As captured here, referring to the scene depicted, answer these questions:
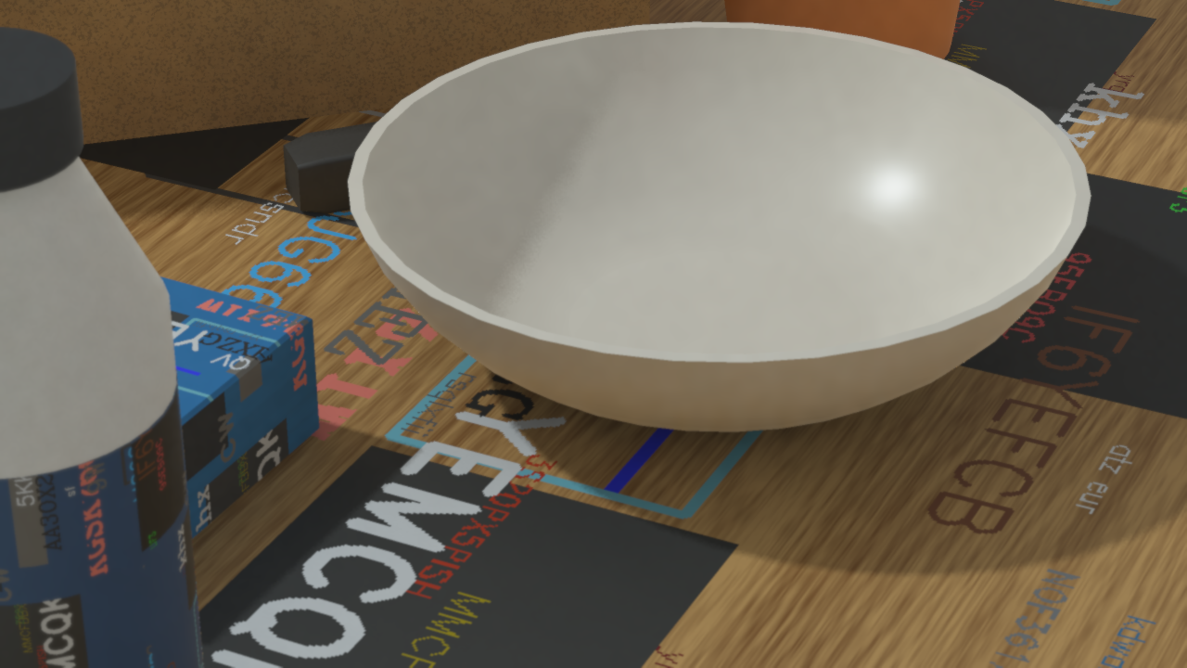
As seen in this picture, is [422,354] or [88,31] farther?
[88,31]

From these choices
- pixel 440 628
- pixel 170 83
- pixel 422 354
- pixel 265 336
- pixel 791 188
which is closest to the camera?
pixel 440 628

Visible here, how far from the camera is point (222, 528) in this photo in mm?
561

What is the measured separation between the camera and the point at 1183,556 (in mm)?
550

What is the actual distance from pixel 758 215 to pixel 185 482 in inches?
8.93

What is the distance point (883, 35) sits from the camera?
722 mm

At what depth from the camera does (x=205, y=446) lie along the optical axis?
55.3cm

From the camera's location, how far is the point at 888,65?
655mm

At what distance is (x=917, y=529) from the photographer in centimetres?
55.9

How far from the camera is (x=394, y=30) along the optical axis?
71.1 centimetres

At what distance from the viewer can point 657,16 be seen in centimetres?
76.8

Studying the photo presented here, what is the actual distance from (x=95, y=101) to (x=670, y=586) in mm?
231

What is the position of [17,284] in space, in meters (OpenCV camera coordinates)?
(-0.084, -0.007, 0.421)

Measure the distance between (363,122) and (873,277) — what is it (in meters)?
0.15

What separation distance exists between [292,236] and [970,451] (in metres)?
0.17

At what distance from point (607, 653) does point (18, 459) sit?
13.7 centimetres

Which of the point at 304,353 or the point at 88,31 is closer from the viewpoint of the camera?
the point at 304,353

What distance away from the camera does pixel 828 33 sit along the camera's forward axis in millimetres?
662

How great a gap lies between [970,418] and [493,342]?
0.10m

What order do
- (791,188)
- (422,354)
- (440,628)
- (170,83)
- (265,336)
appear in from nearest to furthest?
1. (440,628)
2. (265,336)
3. (422,354)
4. (791,188)
5. (170,83)

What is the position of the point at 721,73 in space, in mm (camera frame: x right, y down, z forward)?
(29, -60, 666)

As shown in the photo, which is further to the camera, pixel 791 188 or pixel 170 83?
pixel 170 83

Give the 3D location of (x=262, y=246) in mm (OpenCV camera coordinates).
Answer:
(-75, -20, 659)
